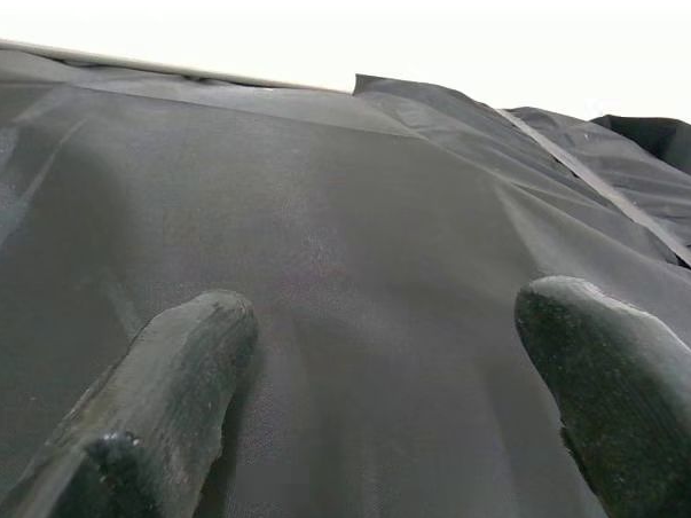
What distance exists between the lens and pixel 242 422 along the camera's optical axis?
4.26 inches

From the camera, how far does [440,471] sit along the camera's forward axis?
10.8 cm

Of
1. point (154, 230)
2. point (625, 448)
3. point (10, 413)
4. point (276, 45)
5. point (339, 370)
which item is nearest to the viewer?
point (625, 448)

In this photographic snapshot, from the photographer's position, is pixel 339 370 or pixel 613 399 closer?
pixel 613 399

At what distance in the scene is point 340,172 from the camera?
209 mm

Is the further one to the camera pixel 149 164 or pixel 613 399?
pixel 149 164

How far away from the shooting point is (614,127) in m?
0.514

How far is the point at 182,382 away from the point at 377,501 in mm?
57

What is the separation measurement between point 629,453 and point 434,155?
0.194 meters

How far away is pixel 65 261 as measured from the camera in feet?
0.452

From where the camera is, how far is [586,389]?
7.7cm

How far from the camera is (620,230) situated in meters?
0.272

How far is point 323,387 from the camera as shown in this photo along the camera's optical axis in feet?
0.392

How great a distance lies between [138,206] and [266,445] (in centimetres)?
10.0

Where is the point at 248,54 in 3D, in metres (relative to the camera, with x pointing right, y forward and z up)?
(-0.100, 0.473, 0.210)

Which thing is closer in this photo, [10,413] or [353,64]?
[10,413]

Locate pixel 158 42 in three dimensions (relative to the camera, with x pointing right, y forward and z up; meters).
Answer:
(-0.186, 0.458, 0.215)

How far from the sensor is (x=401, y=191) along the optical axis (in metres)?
0.205

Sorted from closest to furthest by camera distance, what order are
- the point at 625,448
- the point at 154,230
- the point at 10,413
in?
the point at 625,448 → the point at 10,413 → the point at 154,230

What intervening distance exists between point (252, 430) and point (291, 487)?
1.6 centimetres

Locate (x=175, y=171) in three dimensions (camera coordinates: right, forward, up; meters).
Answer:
(-0.068, 0.184, 0.035)

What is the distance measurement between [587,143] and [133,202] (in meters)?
0.429

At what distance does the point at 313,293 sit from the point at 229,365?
63 millimetres
